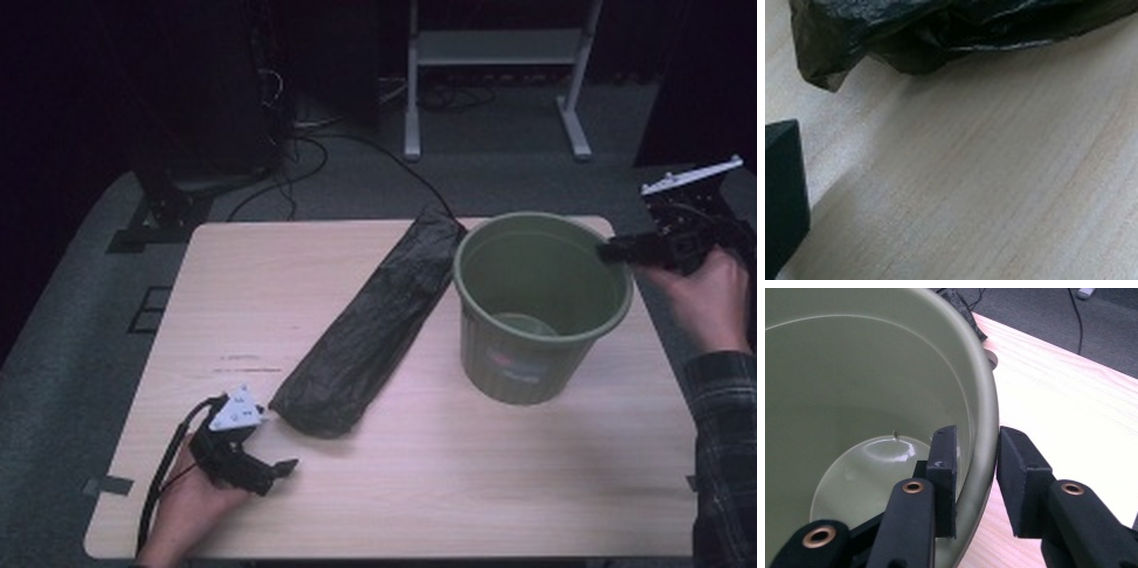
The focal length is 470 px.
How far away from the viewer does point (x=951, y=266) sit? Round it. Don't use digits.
Ten centimetres.
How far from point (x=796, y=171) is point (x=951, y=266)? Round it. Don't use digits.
Four centimetres.
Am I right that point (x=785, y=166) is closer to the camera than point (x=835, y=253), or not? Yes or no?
Yes.
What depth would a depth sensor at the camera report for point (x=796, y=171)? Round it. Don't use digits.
Eight centimetres.
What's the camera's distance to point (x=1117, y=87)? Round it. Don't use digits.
Eleven centimetres.
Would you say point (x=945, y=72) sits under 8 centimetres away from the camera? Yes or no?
No.
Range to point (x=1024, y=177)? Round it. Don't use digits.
Ten centimetres.
